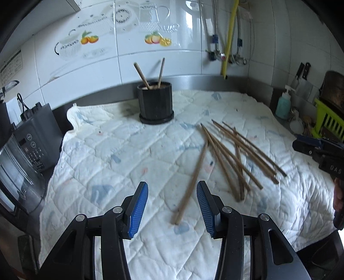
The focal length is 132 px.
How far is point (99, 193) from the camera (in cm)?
24.0
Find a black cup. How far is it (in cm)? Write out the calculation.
Location: (155, 105)
Edge pixels: (139, 104), (172, 102)
Apparent size = √((172 − 139)² + (104 − 102)²) = 33 px
Real size ≈ 11.2 cm
Distance = focal length × real size ÷ apparent size = 132 × 11.2 ÷ 33 = 44.8 cm
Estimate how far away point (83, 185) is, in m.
0.249
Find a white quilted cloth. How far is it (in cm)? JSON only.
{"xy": [129, 150], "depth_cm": 34.2}
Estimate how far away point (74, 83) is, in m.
0.381
